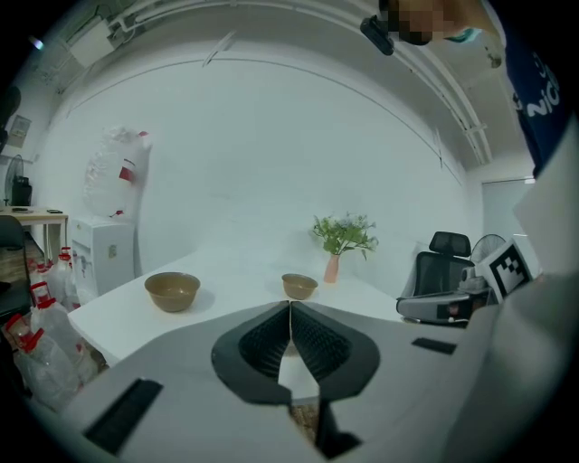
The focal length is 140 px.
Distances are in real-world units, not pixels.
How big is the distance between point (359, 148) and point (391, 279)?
97.6 centimetres

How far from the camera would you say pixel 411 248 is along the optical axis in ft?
2.95

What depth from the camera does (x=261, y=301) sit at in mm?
347

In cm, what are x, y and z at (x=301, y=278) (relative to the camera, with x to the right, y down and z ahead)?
(4.4, 16.1, 46.4)

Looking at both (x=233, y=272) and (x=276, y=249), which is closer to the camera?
(x=233, y=272)

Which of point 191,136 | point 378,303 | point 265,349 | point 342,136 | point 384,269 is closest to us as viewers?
point 265,349

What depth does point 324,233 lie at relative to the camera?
2.091 ft

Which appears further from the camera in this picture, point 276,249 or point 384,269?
point 384,269

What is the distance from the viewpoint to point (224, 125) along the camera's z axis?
2.012 ft

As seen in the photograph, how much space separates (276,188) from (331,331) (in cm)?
69.2

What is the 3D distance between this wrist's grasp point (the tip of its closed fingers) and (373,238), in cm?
49.9

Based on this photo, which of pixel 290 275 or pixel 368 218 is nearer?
pixel 290 275

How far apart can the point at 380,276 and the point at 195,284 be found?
1054mm

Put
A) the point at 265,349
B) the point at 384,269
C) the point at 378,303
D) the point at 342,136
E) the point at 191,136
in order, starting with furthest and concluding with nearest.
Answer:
the point at 384,269 > the point at 342,136 > the point at 191,136 > the point at 378,303 > the point at 265,349

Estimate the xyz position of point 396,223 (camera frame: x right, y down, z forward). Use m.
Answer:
(0.791, -0.070, 0.851)

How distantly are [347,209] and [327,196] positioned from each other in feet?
0.50

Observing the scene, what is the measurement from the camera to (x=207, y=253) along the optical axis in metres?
0.64

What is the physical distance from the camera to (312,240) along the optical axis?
2.418 ft

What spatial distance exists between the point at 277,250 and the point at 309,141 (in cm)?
65.1

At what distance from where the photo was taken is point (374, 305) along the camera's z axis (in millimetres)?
414

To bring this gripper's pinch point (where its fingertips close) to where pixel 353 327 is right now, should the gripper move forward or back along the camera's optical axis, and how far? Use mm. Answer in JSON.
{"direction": "back", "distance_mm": 43}

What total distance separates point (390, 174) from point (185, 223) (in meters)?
1.35

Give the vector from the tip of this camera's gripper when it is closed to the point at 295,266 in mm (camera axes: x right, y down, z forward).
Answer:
(26, 127, 618)

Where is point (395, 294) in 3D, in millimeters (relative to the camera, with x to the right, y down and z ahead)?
(868, 499, 889)

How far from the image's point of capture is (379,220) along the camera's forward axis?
0.82m

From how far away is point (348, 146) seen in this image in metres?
0.75

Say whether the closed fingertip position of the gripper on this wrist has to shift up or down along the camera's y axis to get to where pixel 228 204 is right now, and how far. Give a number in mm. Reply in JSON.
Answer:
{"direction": "up", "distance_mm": 197}
